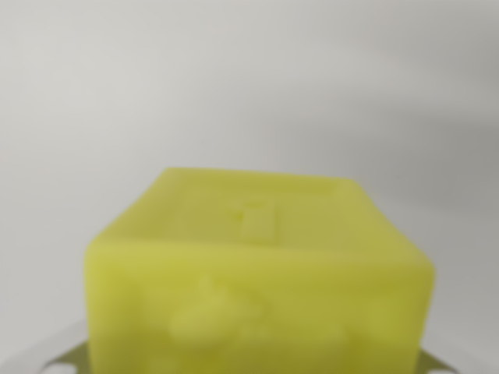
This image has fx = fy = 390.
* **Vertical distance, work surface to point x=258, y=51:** 0.0cm
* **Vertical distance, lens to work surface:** 28.3cm
